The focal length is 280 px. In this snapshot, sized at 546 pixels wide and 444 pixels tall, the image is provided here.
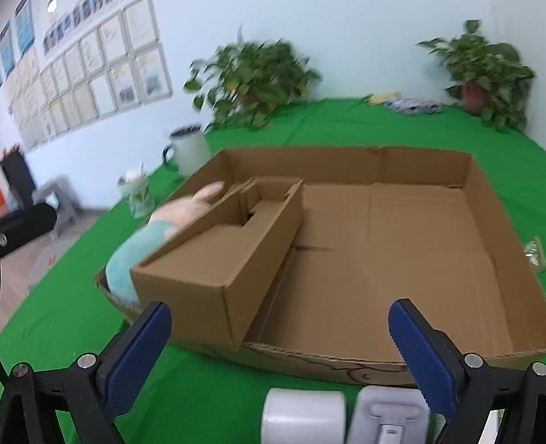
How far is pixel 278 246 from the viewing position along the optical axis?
10.87 inches

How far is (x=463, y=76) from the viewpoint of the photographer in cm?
62.2

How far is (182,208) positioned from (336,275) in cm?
19.7

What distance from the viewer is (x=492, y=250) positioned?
25.0cm

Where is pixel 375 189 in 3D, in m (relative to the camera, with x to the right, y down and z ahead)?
(0.164, -0.052, 0.421)

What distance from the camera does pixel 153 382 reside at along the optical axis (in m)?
0.222

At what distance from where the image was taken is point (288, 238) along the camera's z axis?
307 millimetres

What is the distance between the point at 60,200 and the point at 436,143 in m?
3.020

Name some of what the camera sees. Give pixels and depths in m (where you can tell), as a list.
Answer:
- small wrapper [534,255]
- pale grey folding stand [384,427]: 0.152 m
- cardboard insert [224,266]: 0.211 m
- white hair dryer [302,418]: 0.160 m

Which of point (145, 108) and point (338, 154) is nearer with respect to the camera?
point (338, 154)

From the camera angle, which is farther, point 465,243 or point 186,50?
point 186,50

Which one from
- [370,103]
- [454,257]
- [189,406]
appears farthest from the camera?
[370,103]

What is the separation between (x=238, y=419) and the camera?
0.614 feet

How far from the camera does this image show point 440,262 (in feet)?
0.918

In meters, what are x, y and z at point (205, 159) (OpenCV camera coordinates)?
(-0.155, -0.143, 0.613)

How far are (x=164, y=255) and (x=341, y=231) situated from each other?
0.747ft

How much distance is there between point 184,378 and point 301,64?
1.096 meters

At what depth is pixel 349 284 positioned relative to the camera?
288 millimetres
